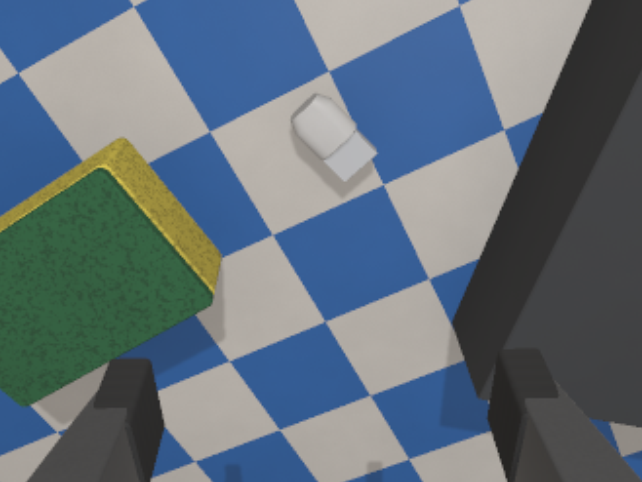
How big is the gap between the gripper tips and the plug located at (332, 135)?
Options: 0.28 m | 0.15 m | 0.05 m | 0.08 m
0.15 m
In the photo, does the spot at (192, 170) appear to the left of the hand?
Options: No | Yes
Yes
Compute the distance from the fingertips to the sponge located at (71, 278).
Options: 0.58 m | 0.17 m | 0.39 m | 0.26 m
0.17 m
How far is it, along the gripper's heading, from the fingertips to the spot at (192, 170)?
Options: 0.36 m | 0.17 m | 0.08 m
0.17 m
